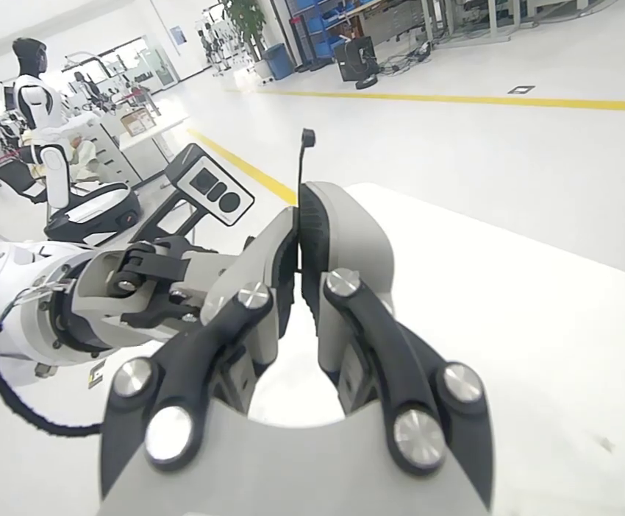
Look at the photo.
In camera coordinates, the spot at pixel [462, 295] has a depth of 43 cm.
The spot at pixel [38, 456] lies at roughly 139 cm from the camera.
Looking through the camera, the spot at pixel [122, 15] is about 484 cm away.
Relative to the camera, the spot at pixel [380, 275] sits at a depth of 10 cm.
The actual distance between the spot at pixel [462, 295] and the spot at pixel [122, 15] is close to 701 cm.
From where the picture was taken, the spot at pixel [411, 320] is about 43 cm away.
The estimated distance from the spot at pixel [380, 275] to the spot at pixel [411, 320] is 36 cm.
